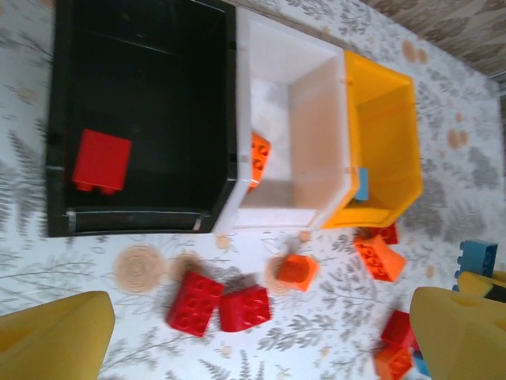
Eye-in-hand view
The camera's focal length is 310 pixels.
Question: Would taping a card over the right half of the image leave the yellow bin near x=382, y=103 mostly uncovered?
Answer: no

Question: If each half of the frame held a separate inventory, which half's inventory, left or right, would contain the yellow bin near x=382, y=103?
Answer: right

